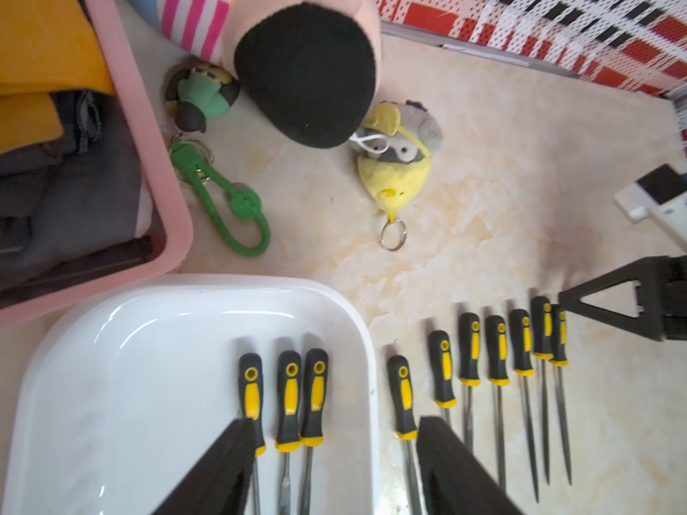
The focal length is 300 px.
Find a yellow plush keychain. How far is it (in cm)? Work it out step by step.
Position in the image: (400, 138)
Edge pixels: (357, 159), (424, 184)
Size in pixels = √((424 - 357)² + (184 - 159)²) = 72 px
Actual size ≈ 5.7 cm
Distance from the camera = focal length × actual size / size in pixels = 300 × 5.7 / 72 = 23.8 cm
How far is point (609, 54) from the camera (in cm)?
44.8
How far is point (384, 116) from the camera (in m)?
0.233
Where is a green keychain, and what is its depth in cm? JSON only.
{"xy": [189, 162], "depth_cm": 20.9}
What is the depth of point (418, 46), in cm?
32.5
